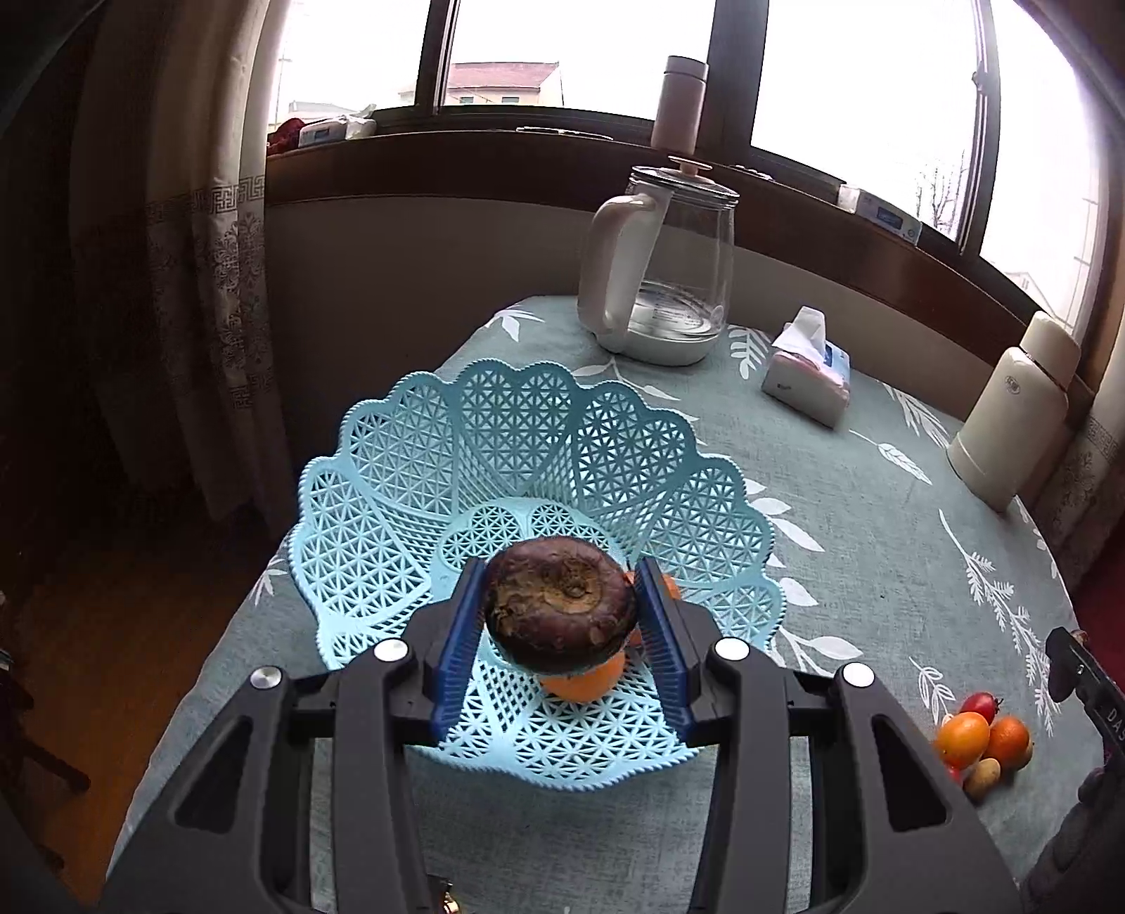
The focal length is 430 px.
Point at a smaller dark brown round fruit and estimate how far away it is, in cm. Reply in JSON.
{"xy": [560, 607], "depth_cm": 10.2}
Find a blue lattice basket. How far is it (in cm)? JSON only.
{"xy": [439, 474], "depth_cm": 23.1}
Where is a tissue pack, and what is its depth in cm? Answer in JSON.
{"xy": [806, 372], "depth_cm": 37.4}
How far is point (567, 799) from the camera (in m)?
0.131
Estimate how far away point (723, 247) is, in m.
0.368
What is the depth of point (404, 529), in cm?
20.6
